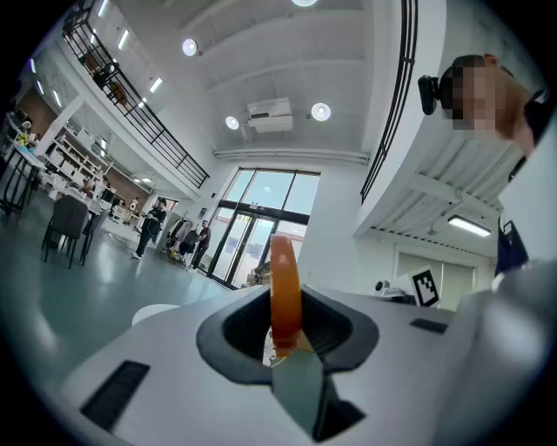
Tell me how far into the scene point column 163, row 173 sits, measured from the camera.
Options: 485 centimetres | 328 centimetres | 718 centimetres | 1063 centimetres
328 centimetres
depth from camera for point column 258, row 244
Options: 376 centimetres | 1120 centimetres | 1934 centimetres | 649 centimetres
376 centimetres
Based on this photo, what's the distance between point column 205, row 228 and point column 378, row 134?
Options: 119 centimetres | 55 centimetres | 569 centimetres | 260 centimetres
569 centimetres
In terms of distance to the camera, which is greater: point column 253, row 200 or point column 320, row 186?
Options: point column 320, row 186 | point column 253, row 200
point column 253, row 200
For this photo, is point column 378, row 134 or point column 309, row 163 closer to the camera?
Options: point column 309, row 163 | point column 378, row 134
point column 378, row 134
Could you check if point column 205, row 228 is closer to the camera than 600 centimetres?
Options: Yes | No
Yes
